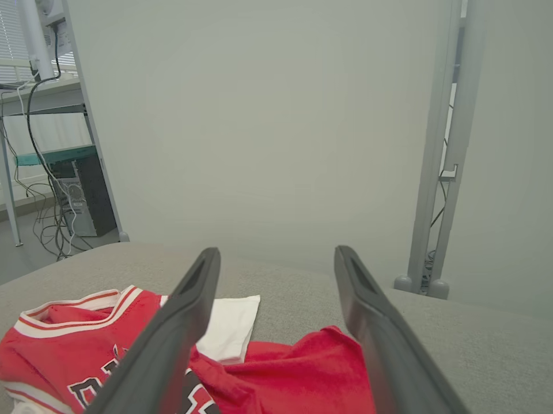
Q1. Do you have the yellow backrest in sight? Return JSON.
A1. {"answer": false}

Q2. From where the camera stands, is the garment at x=309, y=368 or the spot at pixel x=67, y=187 closer? Return JSON.
A2. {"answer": "garment at x=309, y=368"}

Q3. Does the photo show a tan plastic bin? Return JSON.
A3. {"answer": false}

